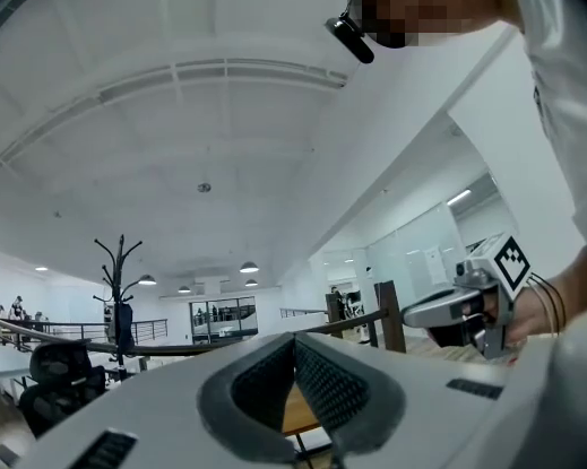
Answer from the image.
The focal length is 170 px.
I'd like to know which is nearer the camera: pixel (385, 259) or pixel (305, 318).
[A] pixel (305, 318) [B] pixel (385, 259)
[A] pixel (305, 318)
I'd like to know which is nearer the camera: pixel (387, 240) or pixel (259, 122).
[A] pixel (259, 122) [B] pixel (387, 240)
[A] pixel (259, 122)
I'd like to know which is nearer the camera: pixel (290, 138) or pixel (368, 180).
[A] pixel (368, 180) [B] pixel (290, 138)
[A] pixel (368, 180)
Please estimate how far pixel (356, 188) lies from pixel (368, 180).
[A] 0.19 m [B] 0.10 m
[A] 0.19 m
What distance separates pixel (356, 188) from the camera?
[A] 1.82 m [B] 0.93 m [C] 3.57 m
[A] 1.82 m
